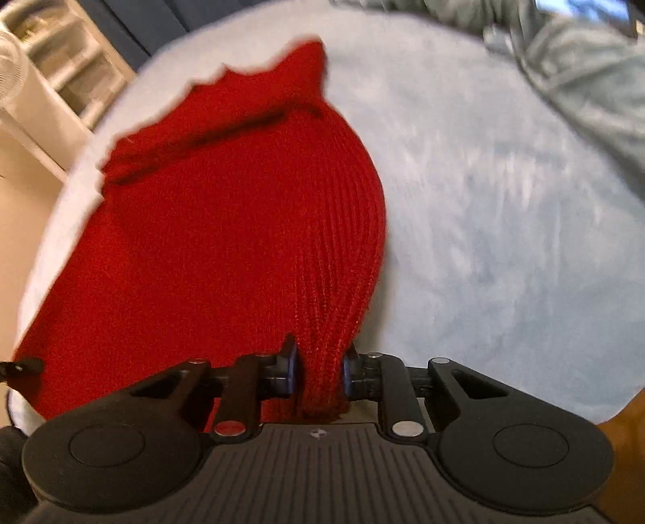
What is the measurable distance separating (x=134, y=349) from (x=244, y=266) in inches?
4.84

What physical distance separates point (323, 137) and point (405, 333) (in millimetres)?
197

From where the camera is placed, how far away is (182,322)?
215 millimetres

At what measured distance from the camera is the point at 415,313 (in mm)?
204

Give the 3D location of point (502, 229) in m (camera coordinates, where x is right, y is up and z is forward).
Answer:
(0.148, 0.033, 0.211)

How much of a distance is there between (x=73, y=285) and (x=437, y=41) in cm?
66.6

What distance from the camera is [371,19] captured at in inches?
19.45

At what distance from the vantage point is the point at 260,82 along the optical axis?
0.37 m

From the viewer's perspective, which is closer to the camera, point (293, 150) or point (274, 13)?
point (293, 150)

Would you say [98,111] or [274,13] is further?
[98,111]

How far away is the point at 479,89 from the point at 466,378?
37.3 centimetres

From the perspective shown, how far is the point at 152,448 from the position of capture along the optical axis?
45 millimetres

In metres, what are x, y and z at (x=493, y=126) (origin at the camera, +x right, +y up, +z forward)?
(0.187, 0.155, 0.261)

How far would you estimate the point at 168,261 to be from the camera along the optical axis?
0.891ft

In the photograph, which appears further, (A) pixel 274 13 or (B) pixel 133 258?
(A) pixel 274 13

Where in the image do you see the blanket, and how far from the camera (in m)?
(503,226), 0.212 m

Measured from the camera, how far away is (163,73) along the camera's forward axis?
707 mm

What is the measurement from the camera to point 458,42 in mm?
365
